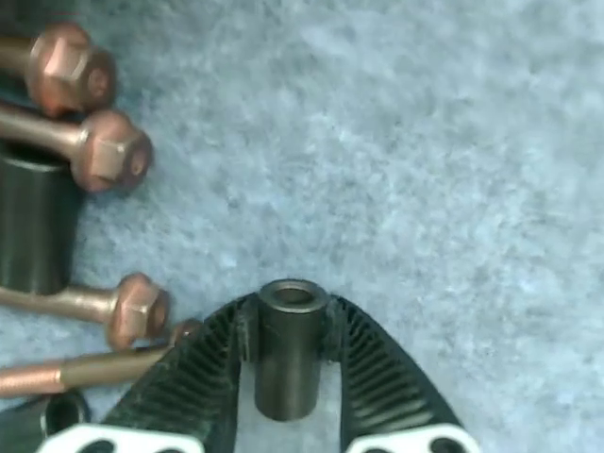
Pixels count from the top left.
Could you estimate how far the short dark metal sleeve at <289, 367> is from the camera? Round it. 4 inches
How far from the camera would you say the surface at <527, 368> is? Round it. 5 inches
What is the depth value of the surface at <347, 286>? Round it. 5 inches
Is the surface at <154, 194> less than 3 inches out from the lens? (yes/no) no
